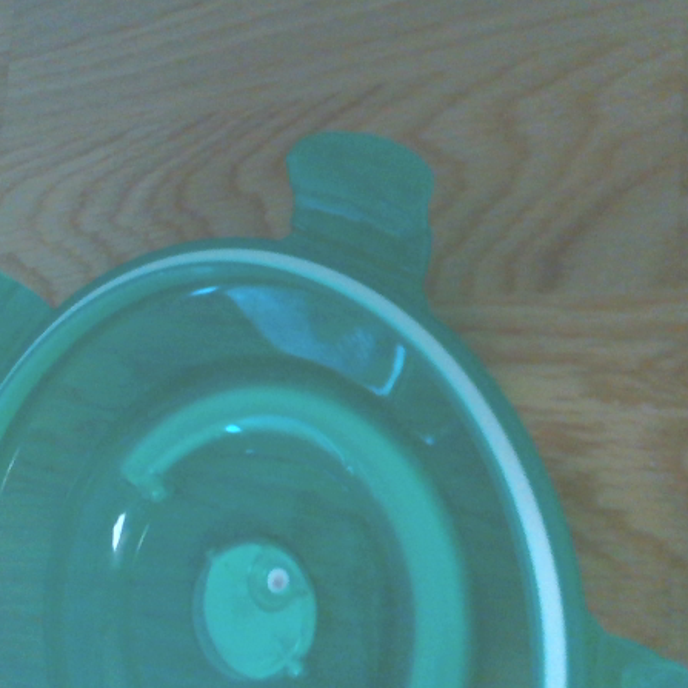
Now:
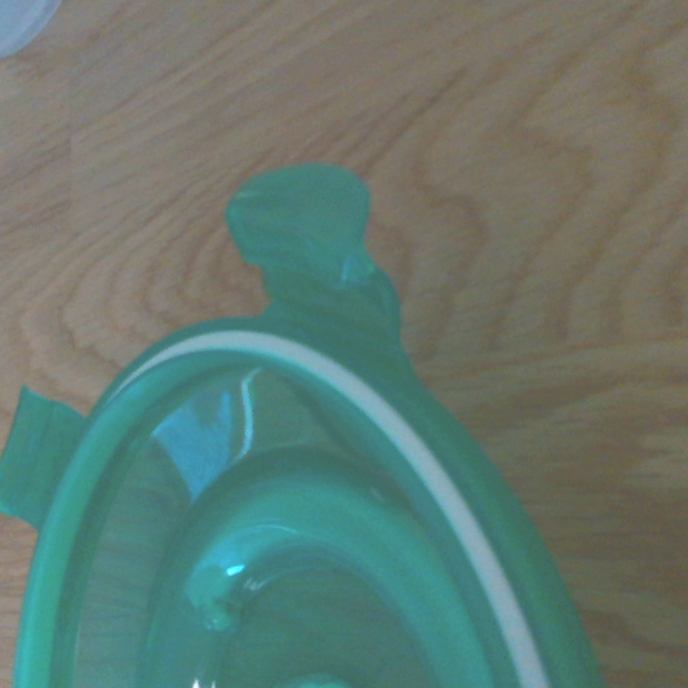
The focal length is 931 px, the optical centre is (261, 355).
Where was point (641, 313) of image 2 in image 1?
[487, 283]
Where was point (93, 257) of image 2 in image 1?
[21, 176]
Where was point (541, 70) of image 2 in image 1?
[441, 97]
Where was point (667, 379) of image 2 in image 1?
[499, 330]
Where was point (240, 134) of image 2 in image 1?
[184, 96]
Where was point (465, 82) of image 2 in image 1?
[383, 94]
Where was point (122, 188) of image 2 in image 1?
[60, 119]
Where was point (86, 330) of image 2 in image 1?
[7, 239]
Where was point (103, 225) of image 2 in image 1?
[36, 149]
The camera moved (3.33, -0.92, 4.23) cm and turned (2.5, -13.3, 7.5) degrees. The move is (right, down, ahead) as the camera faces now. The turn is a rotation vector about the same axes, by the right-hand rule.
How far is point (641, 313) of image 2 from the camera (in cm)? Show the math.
Match in image 1: (487, 283)
Lens distortion: small
Without the rotation = (487, 283) rotated by (-2.5, 13.3, -7.5) degrees = (722, 273)
Parallax in x = 722 - 641 = 81 px
Pixels from centre = 722 - 261 = 461 px
Depth = (focal length × move right - pixels from centre × move ahead) / parallax = (931 × 3.33 - 461 × 4.23) / 81 = (3100.23 - 1950.03) / 81 = 1150.2 / 81 = 14.2 cm
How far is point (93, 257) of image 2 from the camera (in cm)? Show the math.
Match in image 1: (21, 176)
Lens distortion: small
Without the rotation = (21, 176) rotated by (-2.5, 13.3, -7.5) degrees = (225, 241)
Parallax in x = 225 - 93 = 132 px
Pixels from centre = 225 - 261 = -36 px
Depth = (focal length × move right - pixels from centre × move ahead) / parallax = (931 × 3.33 - (-36) × 4.23) / 132 = (3100.23 - (-152.28)) / 132 = 3252.51 / 132 = 24.6 cm
